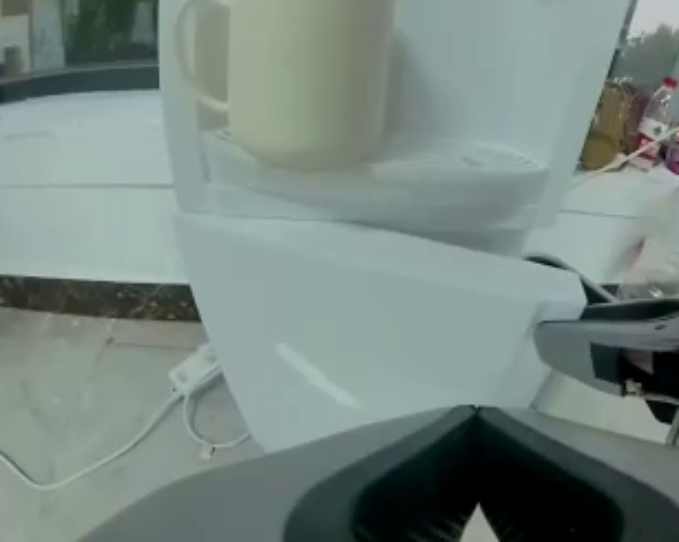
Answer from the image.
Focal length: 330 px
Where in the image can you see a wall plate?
Not in the image

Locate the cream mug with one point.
[301, 58]

